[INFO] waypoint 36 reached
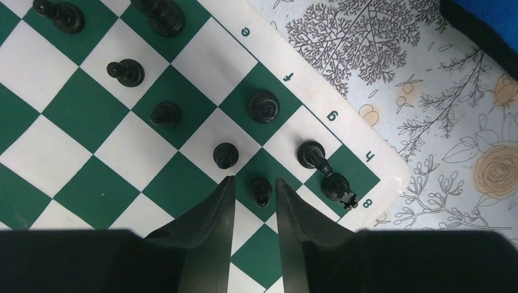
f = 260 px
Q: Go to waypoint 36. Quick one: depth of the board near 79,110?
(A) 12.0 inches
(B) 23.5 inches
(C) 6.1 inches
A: (C)
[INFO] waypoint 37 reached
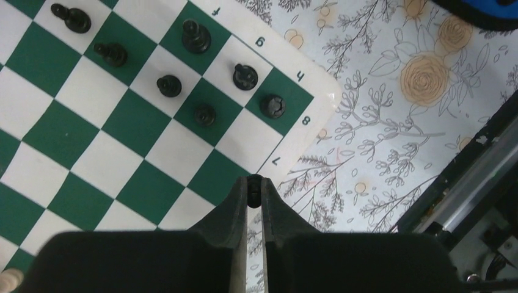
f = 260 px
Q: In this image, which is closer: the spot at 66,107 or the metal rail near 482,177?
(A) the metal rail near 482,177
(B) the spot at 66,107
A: (B)
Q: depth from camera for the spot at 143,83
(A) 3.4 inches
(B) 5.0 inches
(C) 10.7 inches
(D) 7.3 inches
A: (D)
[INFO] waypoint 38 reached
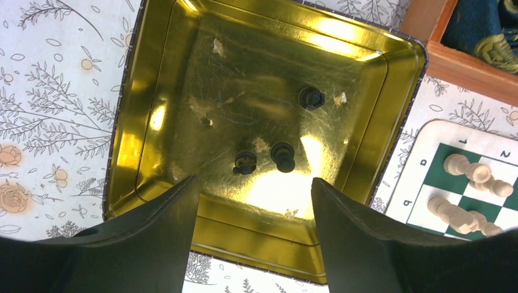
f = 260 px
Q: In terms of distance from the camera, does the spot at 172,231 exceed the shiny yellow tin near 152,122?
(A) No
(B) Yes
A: (A)
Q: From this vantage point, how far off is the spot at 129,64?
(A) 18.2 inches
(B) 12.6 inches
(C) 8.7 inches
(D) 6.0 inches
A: (D)
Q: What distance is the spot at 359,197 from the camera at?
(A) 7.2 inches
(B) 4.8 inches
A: (A)
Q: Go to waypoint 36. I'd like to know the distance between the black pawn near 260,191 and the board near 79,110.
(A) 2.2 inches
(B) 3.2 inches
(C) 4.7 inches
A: (C)
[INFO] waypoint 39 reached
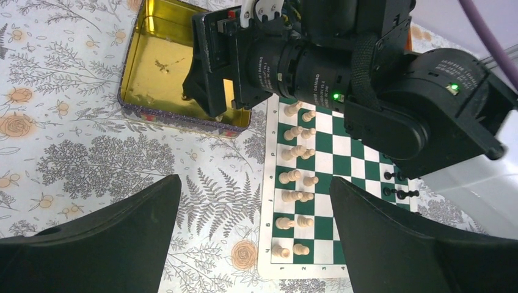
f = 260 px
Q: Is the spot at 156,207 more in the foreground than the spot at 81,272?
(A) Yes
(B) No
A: (B)
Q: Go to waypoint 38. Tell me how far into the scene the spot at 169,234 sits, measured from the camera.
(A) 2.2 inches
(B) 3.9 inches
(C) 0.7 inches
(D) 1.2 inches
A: (B)
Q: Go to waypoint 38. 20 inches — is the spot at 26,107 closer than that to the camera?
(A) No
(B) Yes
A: (B)
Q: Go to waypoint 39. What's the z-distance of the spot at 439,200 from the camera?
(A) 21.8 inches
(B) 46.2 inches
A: (A)
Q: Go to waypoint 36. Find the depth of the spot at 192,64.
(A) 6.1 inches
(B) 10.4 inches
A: (A)
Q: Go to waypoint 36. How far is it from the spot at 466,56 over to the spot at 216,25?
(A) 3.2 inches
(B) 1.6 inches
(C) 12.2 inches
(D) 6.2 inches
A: (D)
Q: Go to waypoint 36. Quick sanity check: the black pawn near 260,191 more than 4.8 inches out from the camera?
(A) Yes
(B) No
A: (A)
